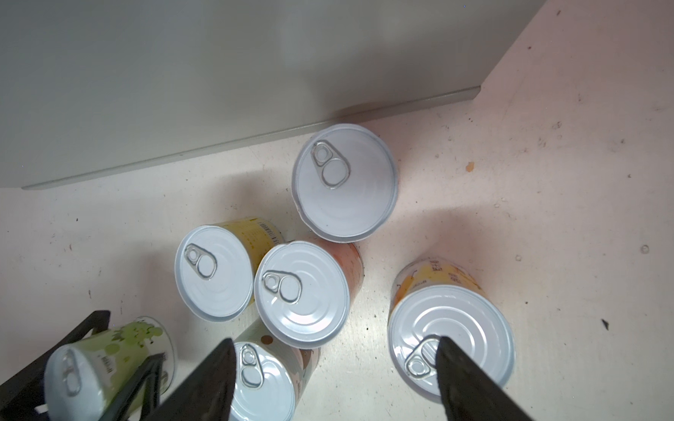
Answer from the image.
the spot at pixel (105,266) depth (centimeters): 31.9
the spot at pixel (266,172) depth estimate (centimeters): 25.3
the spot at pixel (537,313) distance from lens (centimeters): 20.4
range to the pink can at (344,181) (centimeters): 17.2
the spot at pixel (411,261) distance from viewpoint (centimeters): 22.3
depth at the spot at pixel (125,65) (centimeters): 9.9
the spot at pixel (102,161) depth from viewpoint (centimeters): 24.5
